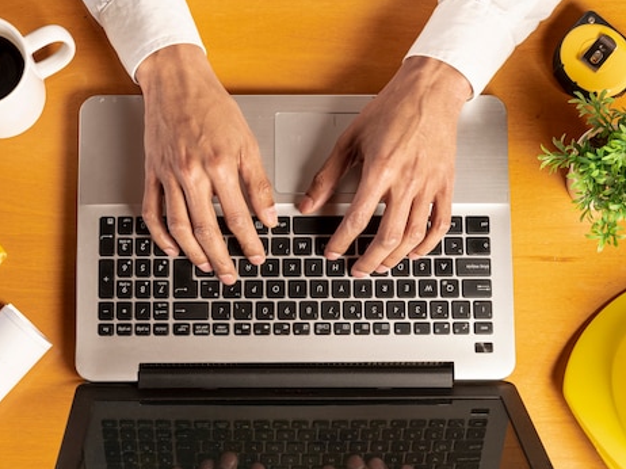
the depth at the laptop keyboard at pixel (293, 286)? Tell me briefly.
The camera is 998 millimetres from the laptop keyboard at pixel (293, 286).

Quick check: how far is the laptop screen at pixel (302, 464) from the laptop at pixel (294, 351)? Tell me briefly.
The distance is about 126 millimetres.

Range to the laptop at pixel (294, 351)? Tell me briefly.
993 millimetres, roughly.

